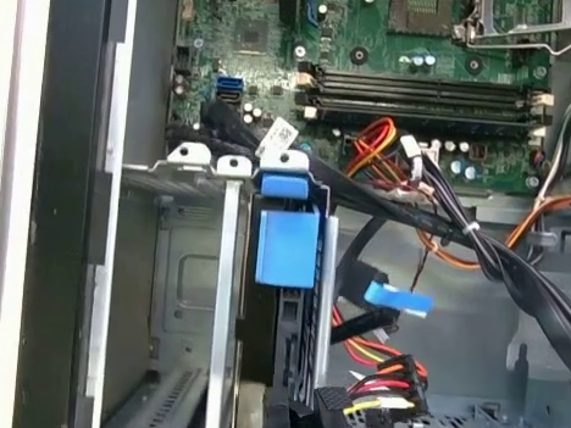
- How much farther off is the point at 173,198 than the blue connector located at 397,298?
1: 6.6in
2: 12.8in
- 1
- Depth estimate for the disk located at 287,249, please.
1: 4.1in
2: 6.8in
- 2
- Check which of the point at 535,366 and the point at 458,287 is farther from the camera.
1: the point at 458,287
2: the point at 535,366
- 1
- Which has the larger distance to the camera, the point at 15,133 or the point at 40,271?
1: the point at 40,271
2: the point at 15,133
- 2
